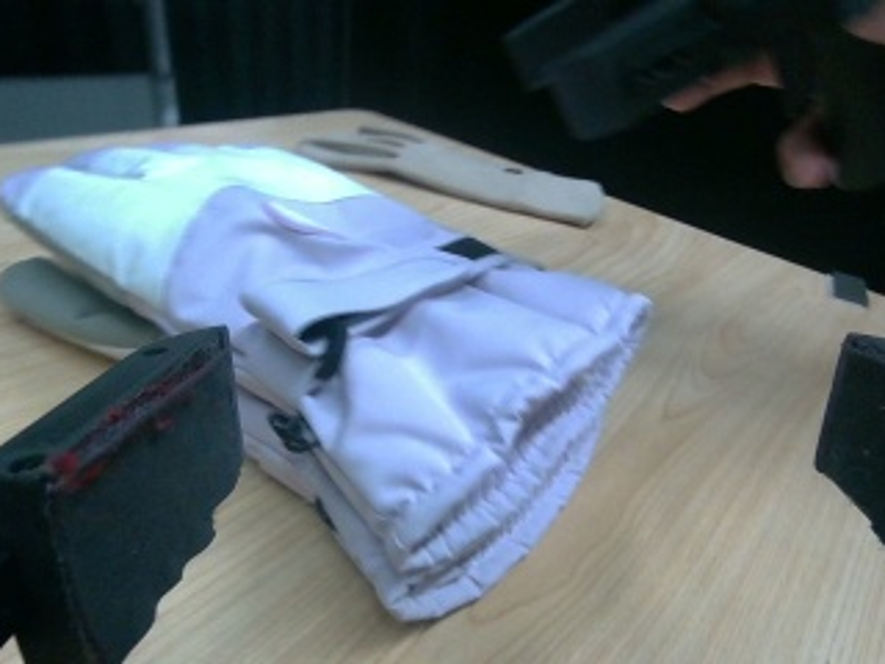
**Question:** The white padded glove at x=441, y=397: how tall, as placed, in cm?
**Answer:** 7.3 cm

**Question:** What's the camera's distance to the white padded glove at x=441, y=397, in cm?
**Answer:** 15.5 cm

